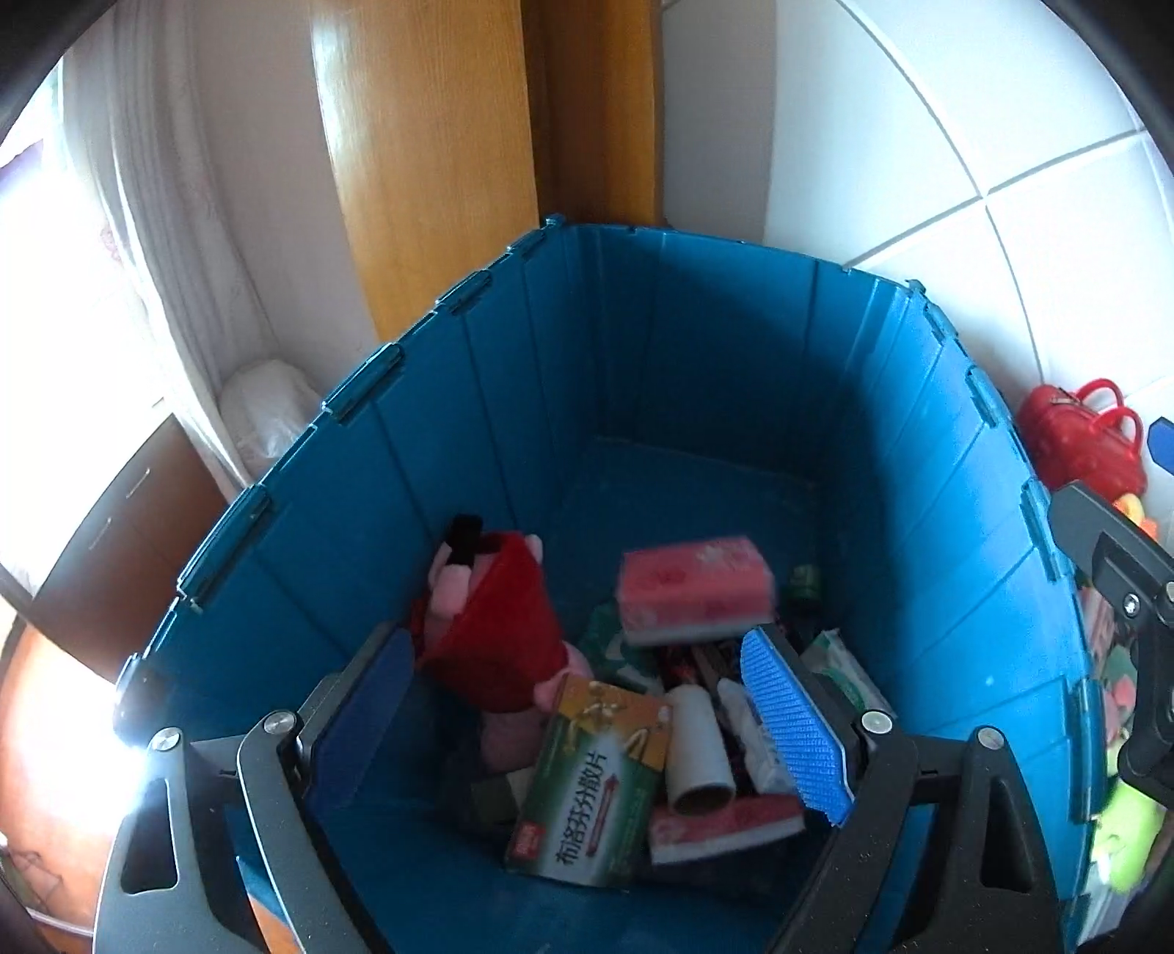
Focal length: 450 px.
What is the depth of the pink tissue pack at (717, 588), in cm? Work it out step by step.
True size: about 12.5 cm
Edge pixels: (617, 605), (774, 579)
Apparent size = sqrt((774 - 617)^2 + (605 - 579)^2) = 159 px
Depth = focal length * true size / apparent size = 450 * 12.5 / 159 = 35.4 cm
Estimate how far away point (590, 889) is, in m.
0.213
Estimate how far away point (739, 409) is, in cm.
52.4
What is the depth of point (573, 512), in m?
0.534
